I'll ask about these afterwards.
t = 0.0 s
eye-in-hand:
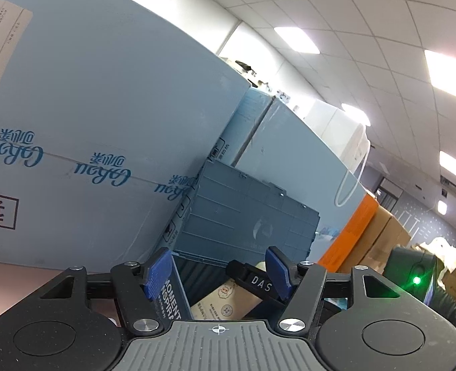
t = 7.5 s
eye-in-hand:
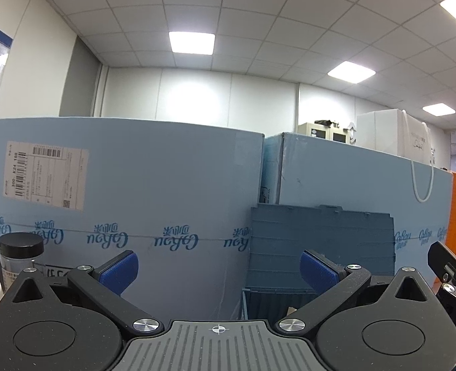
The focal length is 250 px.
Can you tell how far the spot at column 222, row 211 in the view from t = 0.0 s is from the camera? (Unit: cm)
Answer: 25.6 cm
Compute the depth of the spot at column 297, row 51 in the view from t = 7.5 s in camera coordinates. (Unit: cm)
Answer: 289.3 cm
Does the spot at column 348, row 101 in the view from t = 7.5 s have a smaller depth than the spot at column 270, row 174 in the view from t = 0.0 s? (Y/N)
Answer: N
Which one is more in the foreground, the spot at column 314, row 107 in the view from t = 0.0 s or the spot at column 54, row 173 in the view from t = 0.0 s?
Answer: The spot at column 54, row 173 in the view from t = 0.0 s
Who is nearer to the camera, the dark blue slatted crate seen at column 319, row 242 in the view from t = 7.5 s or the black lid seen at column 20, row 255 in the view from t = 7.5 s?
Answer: The black lid
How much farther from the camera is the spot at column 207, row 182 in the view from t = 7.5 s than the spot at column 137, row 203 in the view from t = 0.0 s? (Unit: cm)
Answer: 5.3 cm
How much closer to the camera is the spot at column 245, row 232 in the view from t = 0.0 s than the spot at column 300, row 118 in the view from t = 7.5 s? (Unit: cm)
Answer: 371.8 cm
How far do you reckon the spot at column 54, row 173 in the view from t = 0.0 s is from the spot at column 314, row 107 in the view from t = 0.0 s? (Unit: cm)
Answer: 45.8 cm
